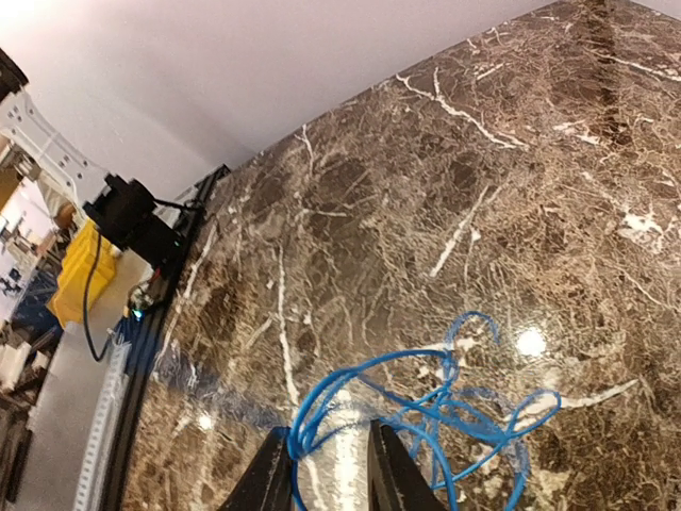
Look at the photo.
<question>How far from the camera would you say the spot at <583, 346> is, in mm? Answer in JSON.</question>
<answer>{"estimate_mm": 151}</answer>
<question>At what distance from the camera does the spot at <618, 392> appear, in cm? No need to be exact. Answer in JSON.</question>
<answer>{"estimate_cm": 13}</answer>
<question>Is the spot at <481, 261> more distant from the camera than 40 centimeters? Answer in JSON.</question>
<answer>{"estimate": false}</answer>
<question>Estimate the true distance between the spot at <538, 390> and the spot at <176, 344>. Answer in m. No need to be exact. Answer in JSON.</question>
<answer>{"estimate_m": 0.35}</answer>
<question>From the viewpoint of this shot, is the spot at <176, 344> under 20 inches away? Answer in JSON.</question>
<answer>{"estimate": true}</answer>
